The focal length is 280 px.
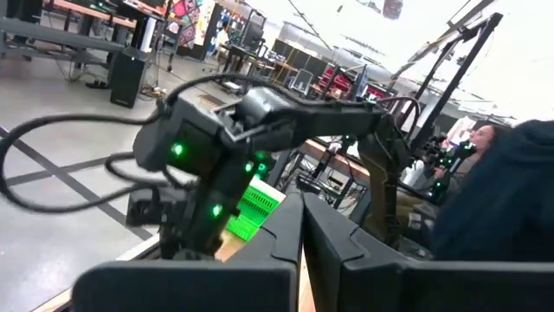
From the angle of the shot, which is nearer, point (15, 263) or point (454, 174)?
point (15, 263)

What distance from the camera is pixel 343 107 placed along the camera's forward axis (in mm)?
379

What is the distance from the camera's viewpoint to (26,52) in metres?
2.684

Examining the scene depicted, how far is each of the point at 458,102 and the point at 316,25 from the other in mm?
2598

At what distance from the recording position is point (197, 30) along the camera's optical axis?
4.790 metres

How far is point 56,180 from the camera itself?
67.29 inches

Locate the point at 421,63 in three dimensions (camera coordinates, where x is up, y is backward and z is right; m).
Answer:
(1.579, -4.651, 2.380)

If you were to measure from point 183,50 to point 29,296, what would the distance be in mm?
4677

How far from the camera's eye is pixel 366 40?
15.537 feet

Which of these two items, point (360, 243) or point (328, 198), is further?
point (328, 198)

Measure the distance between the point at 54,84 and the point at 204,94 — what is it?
2311 millimetres

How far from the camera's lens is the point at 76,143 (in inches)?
84.95

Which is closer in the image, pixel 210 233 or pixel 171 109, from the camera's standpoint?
pixel 171 109

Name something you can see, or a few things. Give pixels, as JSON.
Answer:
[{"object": "person", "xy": [506, 199]}]

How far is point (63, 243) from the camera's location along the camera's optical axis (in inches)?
53.40

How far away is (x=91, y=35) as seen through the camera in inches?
132.76

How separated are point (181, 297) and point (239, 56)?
5.365 metres

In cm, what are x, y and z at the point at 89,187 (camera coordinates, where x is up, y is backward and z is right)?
(-18.8, -178.7, -121.6)
